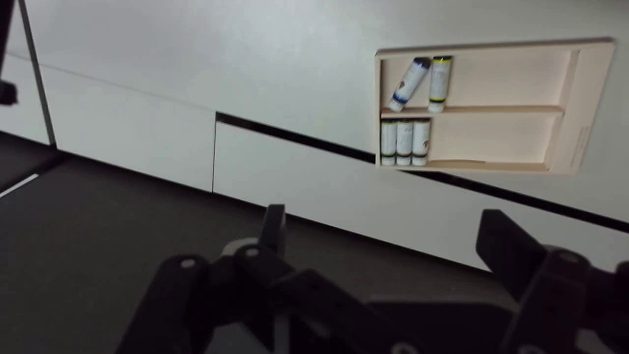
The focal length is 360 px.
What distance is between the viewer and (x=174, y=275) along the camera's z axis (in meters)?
0.101

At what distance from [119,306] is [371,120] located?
1.574 ft

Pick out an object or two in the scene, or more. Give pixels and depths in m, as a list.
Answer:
- tray (496, 137): 0.539 m
- dark grey partition (98, 226): 0.639 m
- dark strip (295, 137): 0.617 m
- table (304, 64): 0.544 m
- yellow-banded bottle (439, 86): 0.500 m
- divider (496, 108): 0.515 m

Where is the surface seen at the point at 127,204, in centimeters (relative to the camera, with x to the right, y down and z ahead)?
(-35.6, 4.9, 67.9)

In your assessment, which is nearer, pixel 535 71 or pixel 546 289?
pixel 546 289

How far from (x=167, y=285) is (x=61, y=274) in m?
0.607

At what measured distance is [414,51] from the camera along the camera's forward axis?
50.0 centimetres

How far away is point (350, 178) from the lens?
24.81 inches

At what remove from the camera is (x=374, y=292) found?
62.1cm

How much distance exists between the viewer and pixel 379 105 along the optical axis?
20.82 inches

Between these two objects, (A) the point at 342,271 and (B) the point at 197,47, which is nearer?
(B) the point at 197,47

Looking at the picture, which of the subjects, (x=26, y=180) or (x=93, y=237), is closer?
(x=93, y=237)

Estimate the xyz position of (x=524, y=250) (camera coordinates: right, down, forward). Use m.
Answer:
(0.073, 0.025, 0.127)

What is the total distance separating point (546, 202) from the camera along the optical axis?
1.916 feet

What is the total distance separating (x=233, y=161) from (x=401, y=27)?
36.2 centimetres

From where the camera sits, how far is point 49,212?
64.5 cm

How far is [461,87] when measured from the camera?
20.21 inches

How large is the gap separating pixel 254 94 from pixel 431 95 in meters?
0.274
